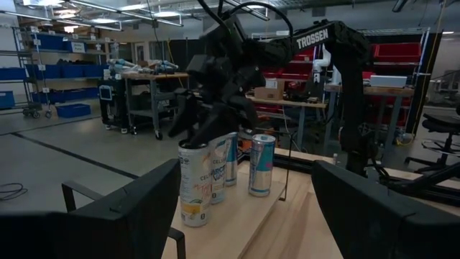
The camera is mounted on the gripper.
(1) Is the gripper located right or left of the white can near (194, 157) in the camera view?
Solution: right
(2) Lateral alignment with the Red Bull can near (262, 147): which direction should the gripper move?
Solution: right
